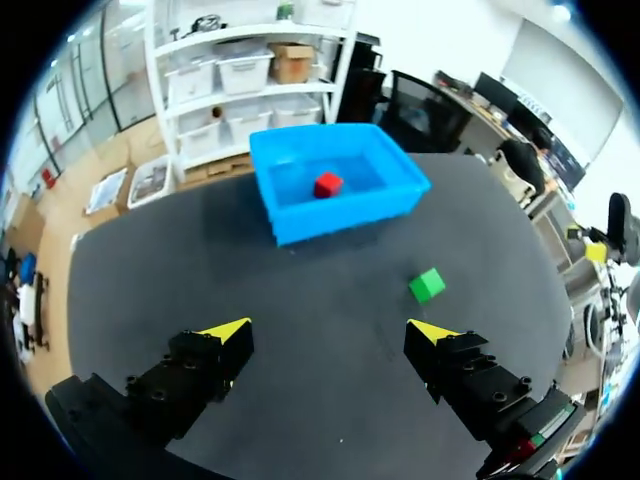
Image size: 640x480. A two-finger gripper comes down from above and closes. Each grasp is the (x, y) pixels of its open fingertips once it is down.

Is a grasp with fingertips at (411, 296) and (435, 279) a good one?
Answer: Yes

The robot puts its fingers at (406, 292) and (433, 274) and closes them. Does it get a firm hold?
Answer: Yes

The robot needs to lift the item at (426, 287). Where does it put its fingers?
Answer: [[410, 275], [432, 303]]

